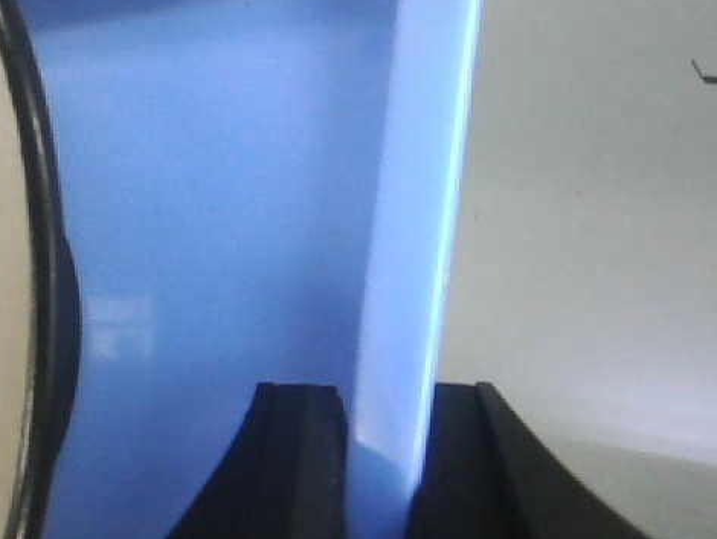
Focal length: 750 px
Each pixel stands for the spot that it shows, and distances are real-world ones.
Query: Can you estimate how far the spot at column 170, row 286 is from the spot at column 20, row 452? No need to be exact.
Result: Somewhere around 86 mm.
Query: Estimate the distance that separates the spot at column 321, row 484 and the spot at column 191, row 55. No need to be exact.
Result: About 148 mm.
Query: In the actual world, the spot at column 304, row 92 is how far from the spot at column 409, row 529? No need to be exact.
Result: approx 124 mm
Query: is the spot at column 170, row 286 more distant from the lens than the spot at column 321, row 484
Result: Yes.
